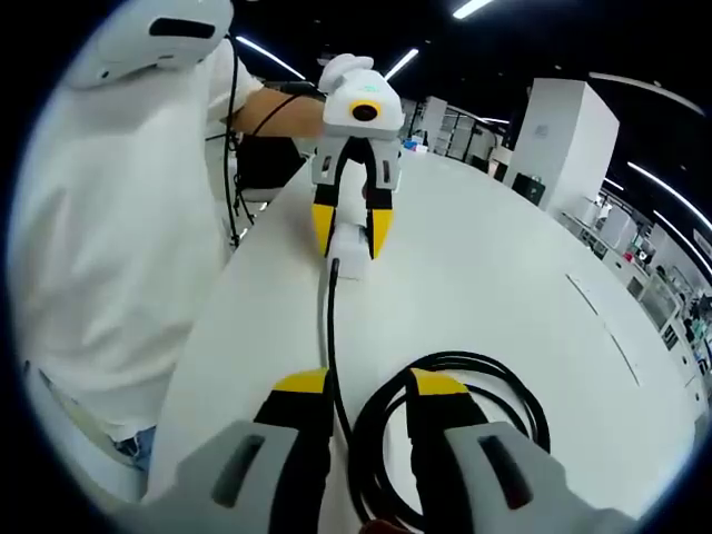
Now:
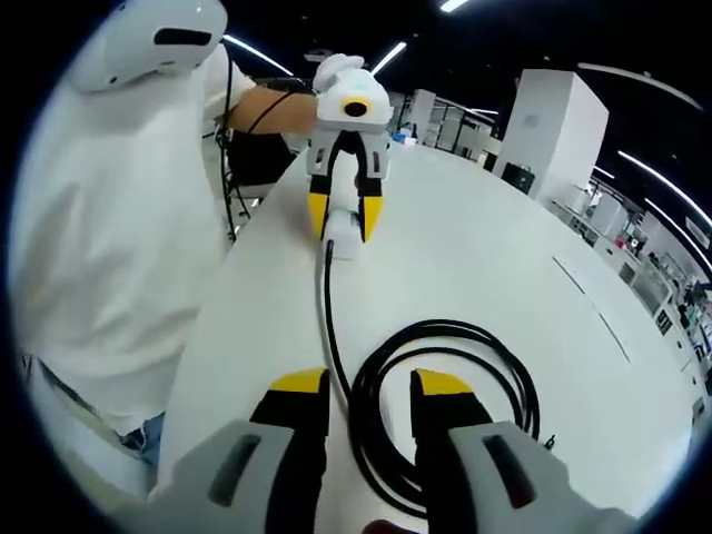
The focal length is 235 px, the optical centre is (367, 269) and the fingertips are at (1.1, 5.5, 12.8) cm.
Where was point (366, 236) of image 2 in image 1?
[375, 252]
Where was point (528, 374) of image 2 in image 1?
[541, 407]
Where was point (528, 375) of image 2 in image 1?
[541, 408]
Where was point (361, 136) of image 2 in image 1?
[370, 143]
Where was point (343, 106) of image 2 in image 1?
[351, 109]
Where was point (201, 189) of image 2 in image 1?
[202, 193]
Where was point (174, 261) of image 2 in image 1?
[168, 272]
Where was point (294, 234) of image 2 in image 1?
[297, 247]
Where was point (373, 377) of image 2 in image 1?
[377, 417]
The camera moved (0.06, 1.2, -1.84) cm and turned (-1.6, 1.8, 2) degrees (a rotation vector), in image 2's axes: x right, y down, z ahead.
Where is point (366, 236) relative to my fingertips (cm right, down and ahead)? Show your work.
Same point in image 1: (375, 252)
Lens distortion: small
With the camera's turn undone = (375, 252) rotated by (1.6, -1.8, -2) degrees = (367, 245)
Parallax in y = 245 - 236 = 9 px, too small to triangulate
Depth ≈ 24.6 cm
Right of the camera = (x - centre x) × depth / focal length = (366 - 367) × 24.6 / 235 = -0.1 cm
Down from the camera = (y - centre y) × depth / focal length = (236 - 269) × 24.6 / 235 = -3.5 cm
From the fingertips = (right, down, depth) - fingertips = (-0.1, -3.5, 24.6) - (1.1, 5.5, 12.8) = (-1.2, -9.0, 11.8) cm
Is that point where the fingertips would close? no
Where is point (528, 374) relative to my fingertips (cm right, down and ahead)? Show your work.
Same point in image 1: (541, 407)
Lens distortion: too large to triangulate
Depth ≈ 15.1 cm
Right of the camera ≈ 13.8 cm
Down from the camera ≈ 9.0 cm
From the fingertips = (right, down, depth) - fingertips = (13.8, 9.0, 15.1) - (1.1, 5.5, 12.8) = (12.7, 3.5, 2.3) cm
Is that point where the fingertips would close? no
